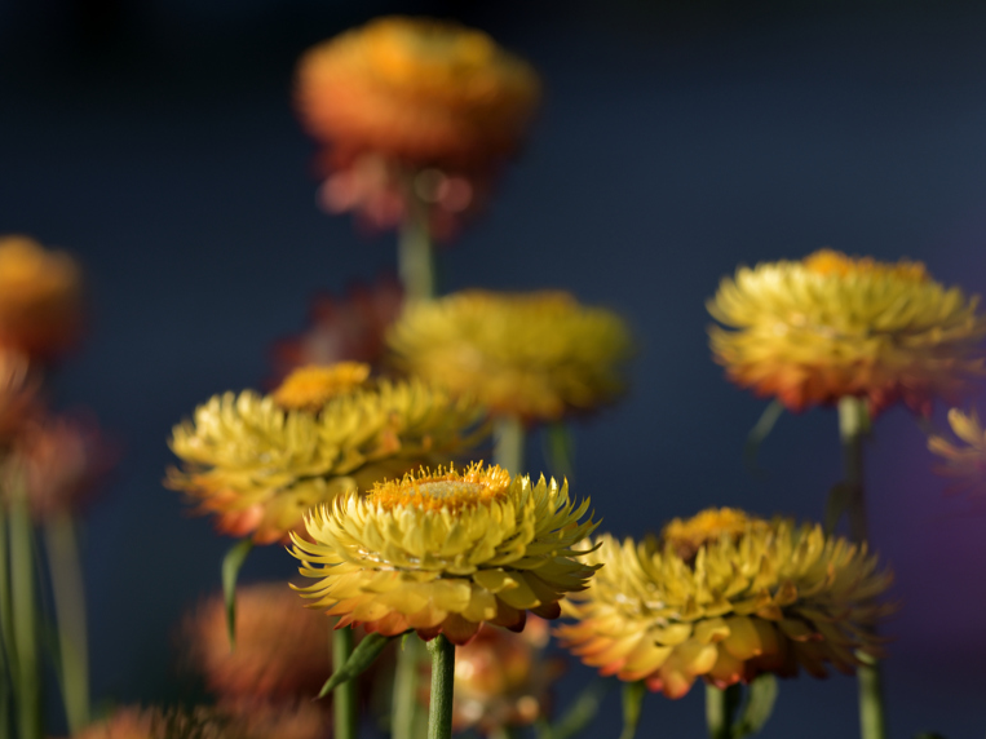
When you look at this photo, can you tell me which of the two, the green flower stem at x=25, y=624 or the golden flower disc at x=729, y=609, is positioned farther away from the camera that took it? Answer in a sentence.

Given the green flower stem at x=25, y=624 and the golden flower disc at x=729, y=609, the farther one from the lens is the green flower stem.

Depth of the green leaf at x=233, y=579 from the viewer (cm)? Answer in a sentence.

In this image, the depth of the green leaf at x=233, y=579 is roughly 25.6 cm.

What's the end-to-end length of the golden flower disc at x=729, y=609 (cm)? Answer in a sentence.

The real-world length of the golden flower disc at x=729, y=609 comes to approximately 5.0 cm.

